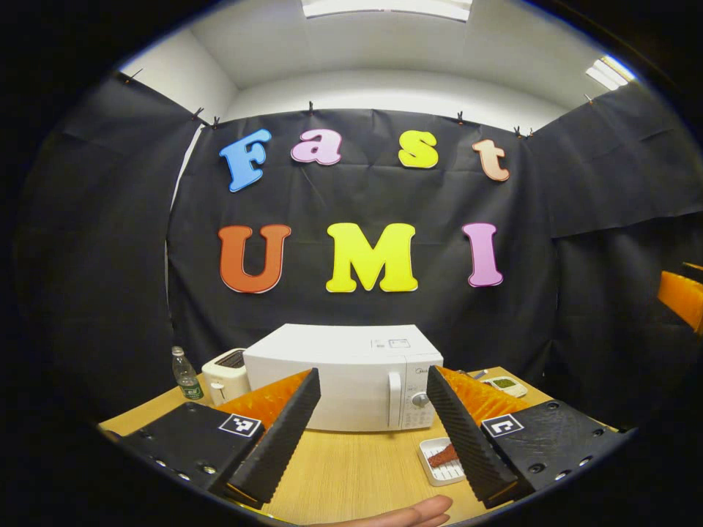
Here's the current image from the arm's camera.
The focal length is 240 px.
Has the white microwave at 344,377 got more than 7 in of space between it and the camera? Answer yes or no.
Yes.

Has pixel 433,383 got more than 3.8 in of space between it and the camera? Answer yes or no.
Yes.

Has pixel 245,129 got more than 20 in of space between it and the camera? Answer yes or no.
Yes.

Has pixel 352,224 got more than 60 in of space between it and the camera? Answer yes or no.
No.

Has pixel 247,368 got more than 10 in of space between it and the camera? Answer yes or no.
Yes.

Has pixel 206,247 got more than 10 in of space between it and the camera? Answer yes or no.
Yes.

